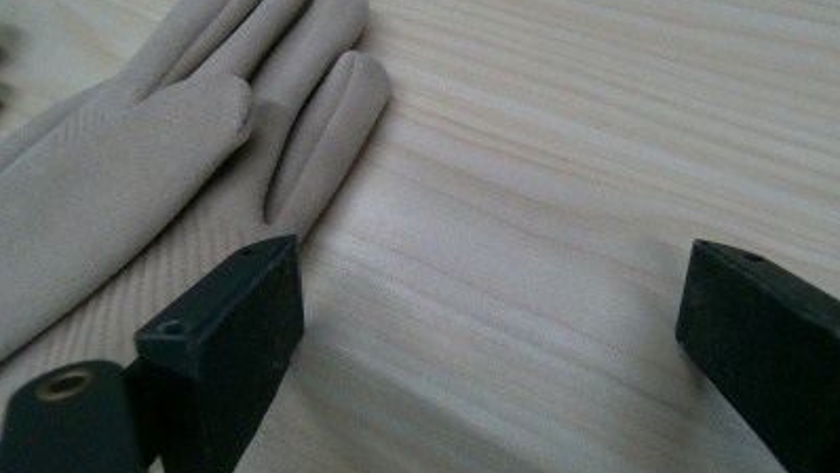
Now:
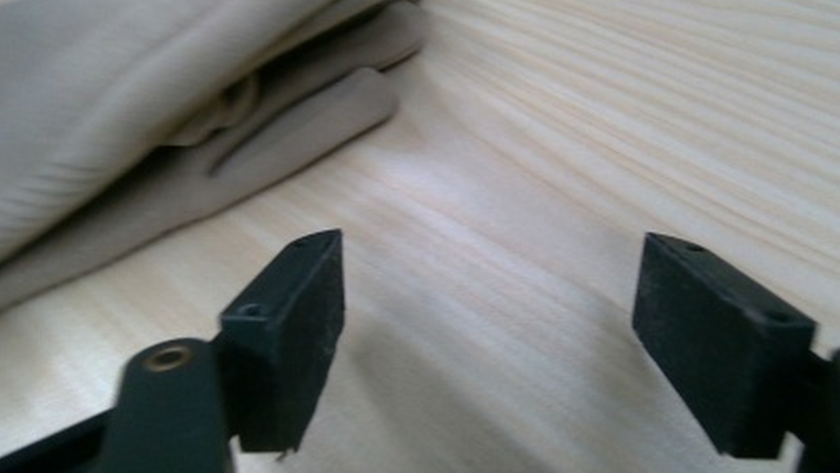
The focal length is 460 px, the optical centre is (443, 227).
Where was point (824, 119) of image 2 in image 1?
[567, 38]
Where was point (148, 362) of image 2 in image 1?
on the gripper
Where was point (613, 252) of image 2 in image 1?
[358, 185]
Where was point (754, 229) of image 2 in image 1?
[497, 144]
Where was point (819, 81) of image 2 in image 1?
[566, 4]
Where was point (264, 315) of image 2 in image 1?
on the gripper
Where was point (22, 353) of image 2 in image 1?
out of view
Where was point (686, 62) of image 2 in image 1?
out of view
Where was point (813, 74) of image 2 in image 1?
out of view
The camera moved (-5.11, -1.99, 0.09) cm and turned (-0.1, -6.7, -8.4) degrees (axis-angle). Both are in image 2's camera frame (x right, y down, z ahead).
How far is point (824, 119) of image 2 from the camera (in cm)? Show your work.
Match in image 1: (567, 38)
Lens distortion: small
Corrected for the turn = (567, 38) rotated by (0.1, 6.7, 8.4) degrees = (655, 54)
Parallax in x = 655 - 824 = -169 px
Pixels from centre = 655 - 443 = 212 px
Depth = (focal length * move right - pixels from centre * move ahead) / parallax = (460 * (-5.11) - 212 * 0.09) / (-169) = (-2350.6 - 19.08) / (-169) = -2369.68 / (-169) = 14.0 cm
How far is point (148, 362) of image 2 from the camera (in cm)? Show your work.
Match in image 1: it moves with the camera, so can't triangulate
Estimated depth ~ 6.2 cm
